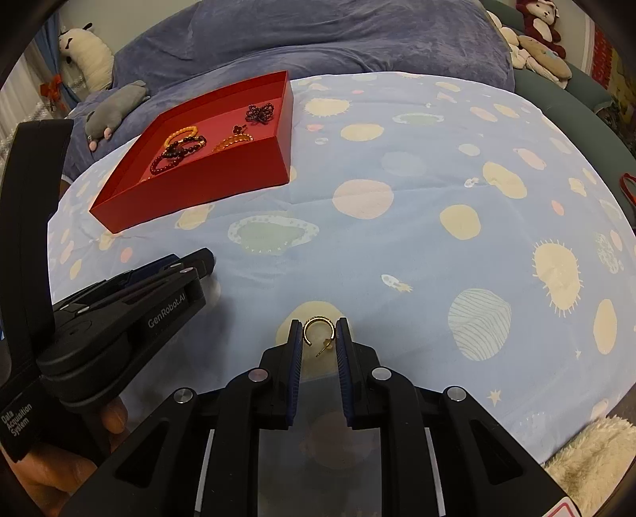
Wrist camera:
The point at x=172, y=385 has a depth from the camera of 13.1 cm.
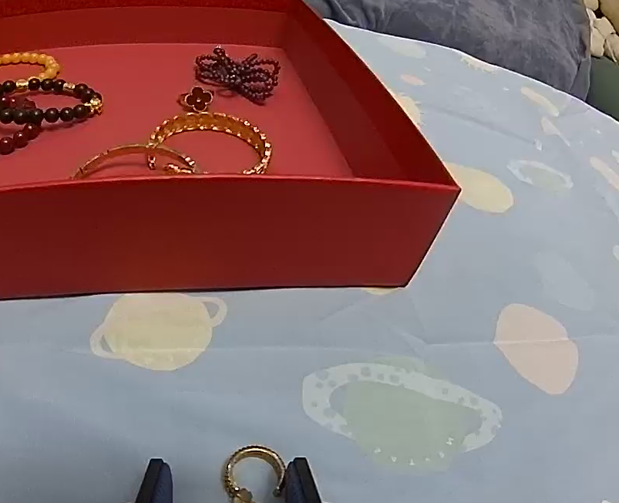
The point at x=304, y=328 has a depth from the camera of 16.0 cm.
